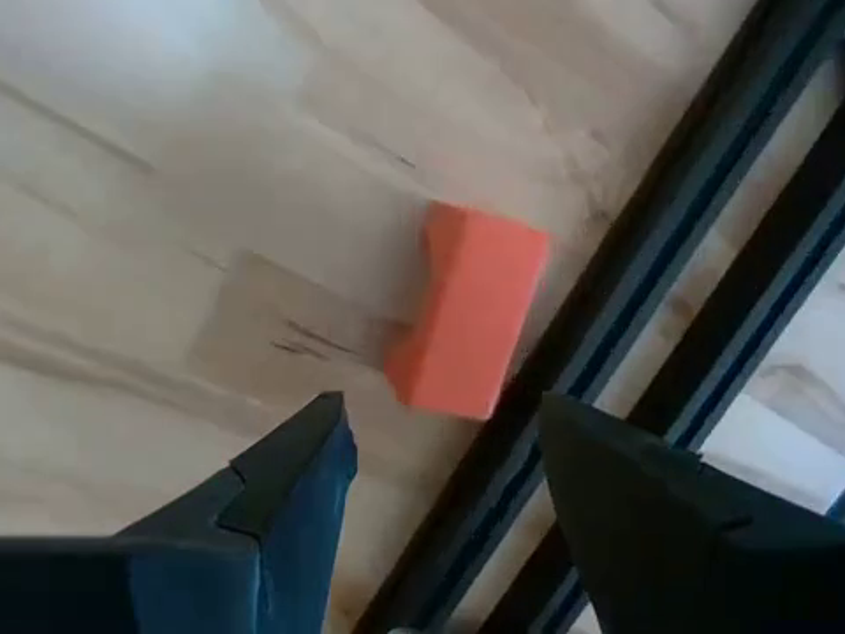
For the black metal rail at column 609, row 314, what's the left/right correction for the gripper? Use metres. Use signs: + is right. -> 0.062
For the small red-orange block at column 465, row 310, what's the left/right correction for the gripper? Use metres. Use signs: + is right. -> 0.009
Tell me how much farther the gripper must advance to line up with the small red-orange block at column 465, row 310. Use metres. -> 0.064
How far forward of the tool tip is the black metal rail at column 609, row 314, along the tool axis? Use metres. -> 0.089
